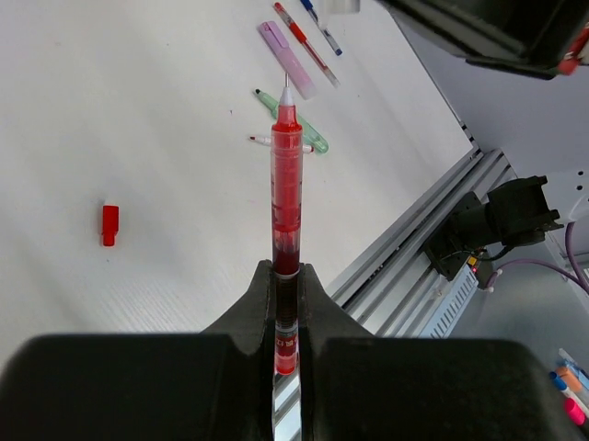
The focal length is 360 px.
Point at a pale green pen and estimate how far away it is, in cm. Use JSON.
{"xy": [314, 138], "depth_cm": 46.3}
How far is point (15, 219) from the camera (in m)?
0.273
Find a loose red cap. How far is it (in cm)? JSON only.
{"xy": [109, 225], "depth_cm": 29.8}
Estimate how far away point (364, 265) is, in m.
0.460
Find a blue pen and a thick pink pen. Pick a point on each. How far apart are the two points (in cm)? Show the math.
Blue pen: pixel (324, 31), depth ~ 55.9 cm
Thick pink pen: pixel (287, 59), depth ~ 48.4 cm
Gap across the image ~ 9.7 cm
Depth gap = 55.9 - 48.4 = 7.5 cm
Total distance = sqrt(gap across the image**2 + depth gap**2) = sqrt(9.7**2 + 7.5**2) = 12.3 cm
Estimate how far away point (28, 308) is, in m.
0.261
